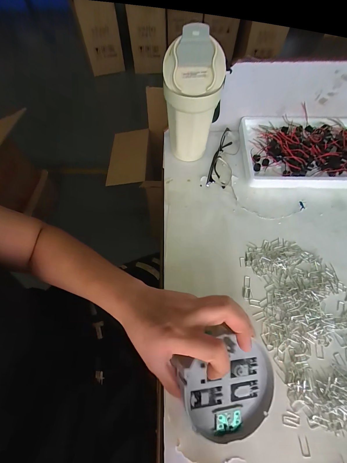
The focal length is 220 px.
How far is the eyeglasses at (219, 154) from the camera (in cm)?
42.1
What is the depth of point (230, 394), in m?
0.228
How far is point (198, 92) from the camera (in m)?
0.321
